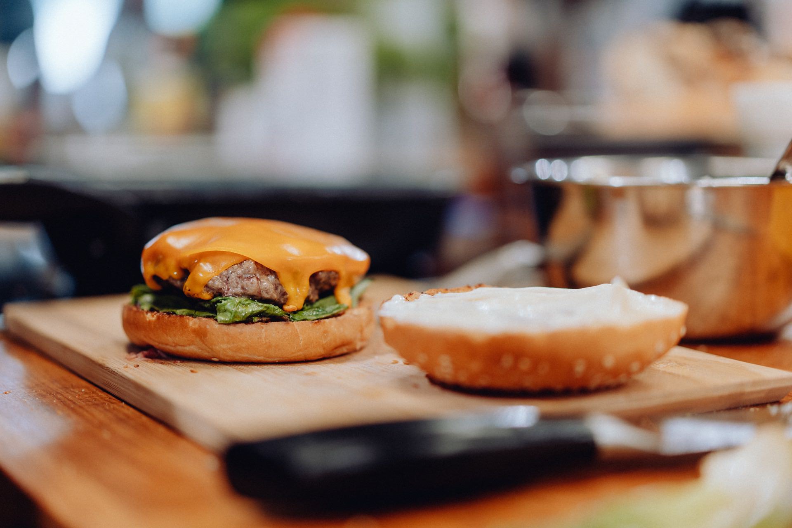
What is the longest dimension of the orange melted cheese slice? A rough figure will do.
Roughly 0.10 m.
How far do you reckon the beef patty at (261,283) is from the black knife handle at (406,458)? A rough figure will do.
Roughly 0.17 m.
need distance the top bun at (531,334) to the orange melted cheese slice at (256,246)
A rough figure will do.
About 0.15 m apart.
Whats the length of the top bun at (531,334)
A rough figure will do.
About 0.11 m, I think.
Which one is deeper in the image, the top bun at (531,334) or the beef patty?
It would be the beef patty.
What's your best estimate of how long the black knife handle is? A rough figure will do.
I'd say 0.11 m.
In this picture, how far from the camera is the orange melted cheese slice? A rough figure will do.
The orange melted cheese slice sits about 0.49 m away.
